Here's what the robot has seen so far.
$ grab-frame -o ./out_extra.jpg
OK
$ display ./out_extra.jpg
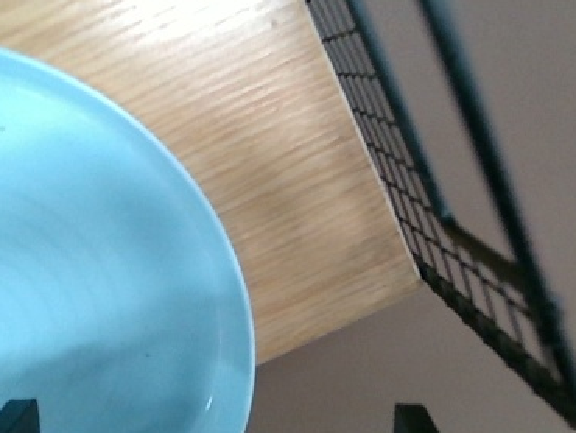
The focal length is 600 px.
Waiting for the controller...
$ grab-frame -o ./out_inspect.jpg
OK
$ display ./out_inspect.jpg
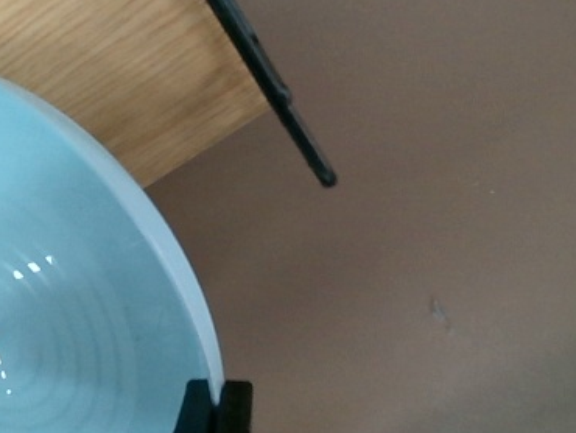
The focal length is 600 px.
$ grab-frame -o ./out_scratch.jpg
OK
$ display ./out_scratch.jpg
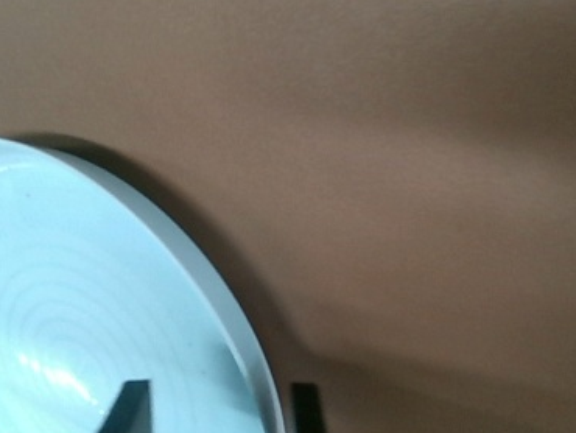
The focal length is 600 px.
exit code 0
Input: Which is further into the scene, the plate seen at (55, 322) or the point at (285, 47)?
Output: The plate seen at (55, 322)
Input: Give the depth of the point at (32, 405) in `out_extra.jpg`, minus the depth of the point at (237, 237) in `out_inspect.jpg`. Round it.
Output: -12 inches
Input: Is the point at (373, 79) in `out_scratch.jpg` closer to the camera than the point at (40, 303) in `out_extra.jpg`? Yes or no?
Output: Yes
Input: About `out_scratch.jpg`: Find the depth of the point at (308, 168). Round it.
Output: 6 inches
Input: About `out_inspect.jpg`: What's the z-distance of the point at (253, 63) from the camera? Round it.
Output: 5 inches
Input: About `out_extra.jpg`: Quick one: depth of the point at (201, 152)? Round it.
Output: 7 inches
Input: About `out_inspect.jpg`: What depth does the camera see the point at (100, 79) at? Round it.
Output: 9 inches
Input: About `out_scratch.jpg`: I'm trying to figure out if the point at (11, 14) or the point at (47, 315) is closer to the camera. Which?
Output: The point at (11, 14)
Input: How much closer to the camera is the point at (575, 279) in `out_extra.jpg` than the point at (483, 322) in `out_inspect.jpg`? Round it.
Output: 5 inches
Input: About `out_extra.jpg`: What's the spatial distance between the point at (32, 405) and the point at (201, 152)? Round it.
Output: 3 inches
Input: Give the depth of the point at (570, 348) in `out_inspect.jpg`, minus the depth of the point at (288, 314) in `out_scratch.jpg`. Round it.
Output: 15 inches
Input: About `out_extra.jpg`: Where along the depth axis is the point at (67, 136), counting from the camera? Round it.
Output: 7 inches
